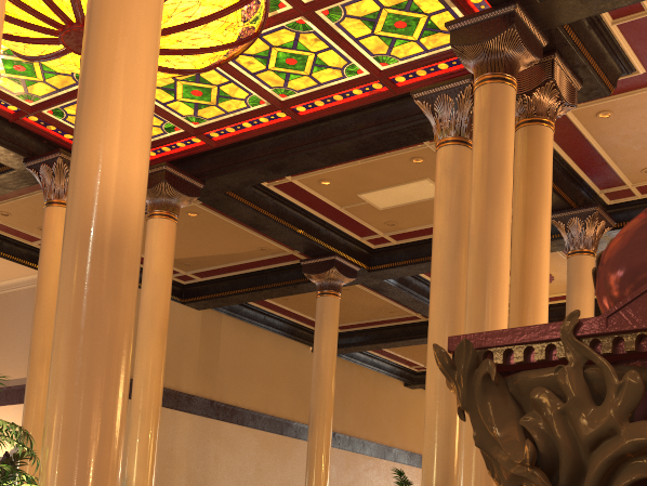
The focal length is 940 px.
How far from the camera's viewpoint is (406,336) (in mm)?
18543

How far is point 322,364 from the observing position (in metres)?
13.8

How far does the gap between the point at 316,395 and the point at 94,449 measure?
9717mm

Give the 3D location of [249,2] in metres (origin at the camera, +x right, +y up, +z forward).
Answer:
(-0.64, 1.96, 8.58)

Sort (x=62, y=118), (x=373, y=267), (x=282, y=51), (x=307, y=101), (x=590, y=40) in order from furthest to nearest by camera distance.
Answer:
(x=373, y=267)
(x=62, y=118)
(x=307, y=101)
(x=282, y=51)
(x=590, y=40)

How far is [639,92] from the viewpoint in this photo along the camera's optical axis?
990 centimetres

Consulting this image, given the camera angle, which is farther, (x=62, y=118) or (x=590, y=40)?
(x=62, y=118)

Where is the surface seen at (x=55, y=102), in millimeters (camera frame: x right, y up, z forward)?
(-2887, 1447, 10875)

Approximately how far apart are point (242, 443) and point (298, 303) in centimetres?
284

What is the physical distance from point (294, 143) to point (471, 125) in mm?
2431

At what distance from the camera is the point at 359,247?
47.5 ft

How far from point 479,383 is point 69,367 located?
3.54 m

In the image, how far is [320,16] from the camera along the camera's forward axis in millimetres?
9109

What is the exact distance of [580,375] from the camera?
81cm

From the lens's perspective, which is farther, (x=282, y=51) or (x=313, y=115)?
(x=313, y=115)

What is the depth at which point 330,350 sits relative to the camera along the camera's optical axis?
13857mm

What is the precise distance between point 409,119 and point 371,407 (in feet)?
40.2

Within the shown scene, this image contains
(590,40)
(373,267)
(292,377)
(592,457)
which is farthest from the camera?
(292,377)

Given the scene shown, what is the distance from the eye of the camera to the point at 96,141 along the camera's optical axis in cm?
450

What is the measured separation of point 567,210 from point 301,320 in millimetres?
7843

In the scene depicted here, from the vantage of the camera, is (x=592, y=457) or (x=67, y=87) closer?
(x=592, y=457)

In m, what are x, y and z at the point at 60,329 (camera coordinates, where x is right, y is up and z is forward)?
(-1.16, -0.39, 4.25)

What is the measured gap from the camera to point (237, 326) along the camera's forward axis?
18.1 metres
